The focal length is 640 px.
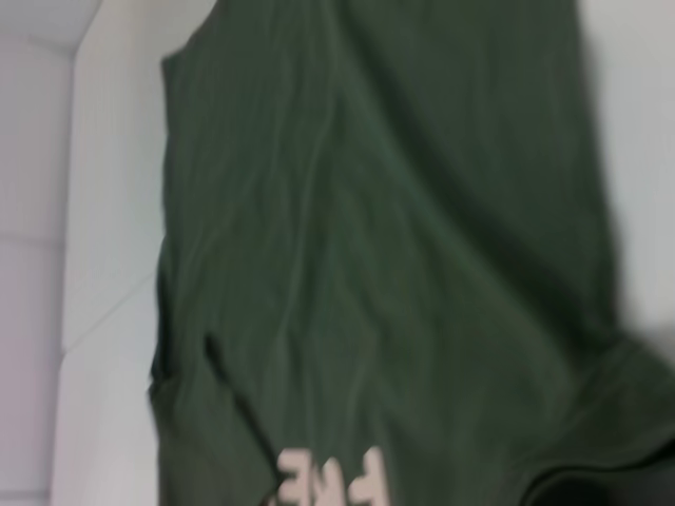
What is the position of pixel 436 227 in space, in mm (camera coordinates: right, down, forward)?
(52, -16, 361)

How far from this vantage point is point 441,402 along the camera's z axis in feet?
1.100

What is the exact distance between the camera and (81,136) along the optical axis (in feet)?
3.517

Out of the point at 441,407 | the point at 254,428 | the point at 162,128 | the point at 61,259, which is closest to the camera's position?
the point at 441,407

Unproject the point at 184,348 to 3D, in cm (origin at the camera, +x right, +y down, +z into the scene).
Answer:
(-15.0, 8.8, 60.5)

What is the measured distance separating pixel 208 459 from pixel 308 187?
0.788 ft

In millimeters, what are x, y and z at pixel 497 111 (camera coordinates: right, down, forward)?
(83, -77, 345)

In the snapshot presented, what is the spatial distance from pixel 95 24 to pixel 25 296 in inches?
19.33

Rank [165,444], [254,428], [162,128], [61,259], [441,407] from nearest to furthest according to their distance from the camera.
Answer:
[441,407] → [254,428] → [165,444] → [162,128] → [61,259]

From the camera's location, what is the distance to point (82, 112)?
1.093 metres

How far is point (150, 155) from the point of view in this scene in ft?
2.625

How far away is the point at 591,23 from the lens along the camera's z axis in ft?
1.020

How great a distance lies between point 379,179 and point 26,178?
0.858 m

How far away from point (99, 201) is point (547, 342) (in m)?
0.790

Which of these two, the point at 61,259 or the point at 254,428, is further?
the point at 61,259

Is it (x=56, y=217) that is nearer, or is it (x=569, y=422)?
(x=569, y=422)

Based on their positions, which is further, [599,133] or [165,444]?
[165,444]

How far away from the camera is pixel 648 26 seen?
0.286 m

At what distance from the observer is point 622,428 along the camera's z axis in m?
0.258

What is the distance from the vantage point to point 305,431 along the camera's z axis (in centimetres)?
43.0

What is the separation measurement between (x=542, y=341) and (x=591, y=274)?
37 millimetres

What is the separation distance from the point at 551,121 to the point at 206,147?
1.368 ft

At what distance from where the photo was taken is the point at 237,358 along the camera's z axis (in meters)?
0.524
